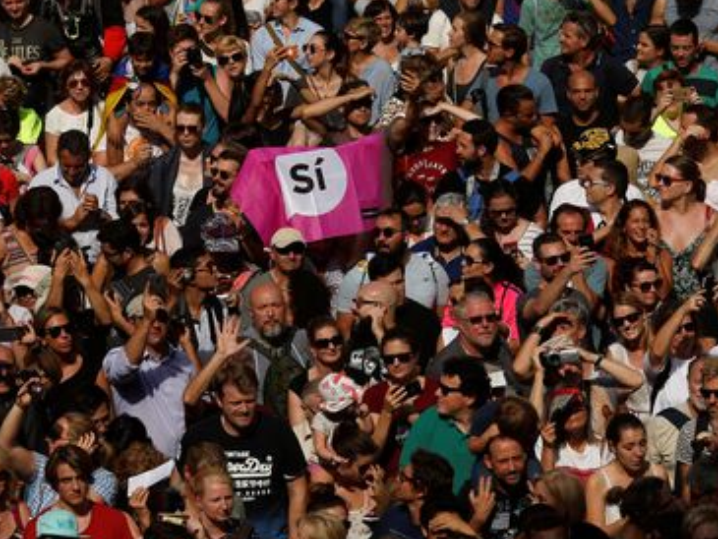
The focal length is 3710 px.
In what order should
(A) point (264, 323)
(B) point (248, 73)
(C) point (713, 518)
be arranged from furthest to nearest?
1. (B) point (248, 73)
2. (A) point (264, 323)
3. (C) point (713, 518)

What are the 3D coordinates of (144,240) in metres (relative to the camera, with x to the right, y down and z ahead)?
(-1.23, -0.16, 21.31)

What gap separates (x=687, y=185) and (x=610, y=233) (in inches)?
22.7

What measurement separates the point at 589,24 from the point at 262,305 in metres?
4.39

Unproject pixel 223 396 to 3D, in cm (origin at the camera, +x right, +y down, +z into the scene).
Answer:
(-67, 62, 1825)

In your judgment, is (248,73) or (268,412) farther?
(248,73)

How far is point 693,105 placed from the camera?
22128 mm

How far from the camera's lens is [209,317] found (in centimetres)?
2040

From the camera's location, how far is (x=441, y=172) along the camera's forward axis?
22.0 m

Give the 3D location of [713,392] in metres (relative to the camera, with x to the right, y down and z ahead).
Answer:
(1.76, 0.61, 18.44)

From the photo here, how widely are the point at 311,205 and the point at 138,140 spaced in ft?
5.95

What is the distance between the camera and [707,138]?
21816mm

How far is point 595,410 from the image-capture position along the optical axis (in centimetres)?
1877

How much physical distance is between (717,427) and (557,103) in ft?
17.8

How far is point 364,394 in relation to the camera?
19017mm

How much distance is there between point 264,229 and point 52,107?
115 inches

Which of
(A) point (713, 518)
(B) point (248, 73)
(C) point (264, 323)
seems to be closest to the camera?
(A) point (713, 518)

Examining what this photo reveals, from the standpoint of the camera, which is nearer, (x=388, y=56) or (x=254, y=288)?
(x=254, y=288)

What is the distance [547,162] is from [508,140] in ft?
0.89

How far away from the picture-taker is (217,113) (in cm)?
2306

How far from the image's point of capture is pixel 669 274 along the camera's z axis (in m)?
20.5

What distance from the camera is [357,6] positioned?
988 inches
